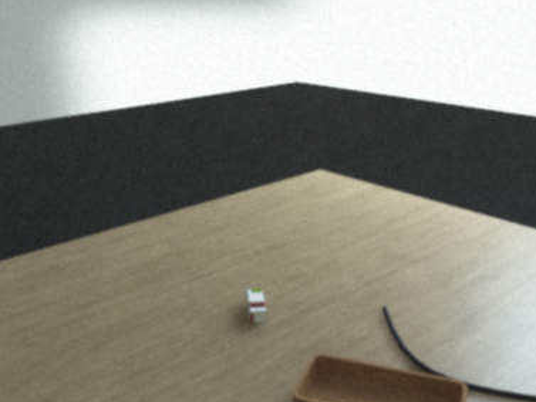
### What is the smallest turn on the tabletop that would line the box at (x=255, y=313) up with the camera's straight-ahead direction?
6°.

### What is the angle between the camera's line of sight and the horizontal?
19°.

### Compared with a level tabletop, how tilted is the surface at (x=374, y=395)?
0°.

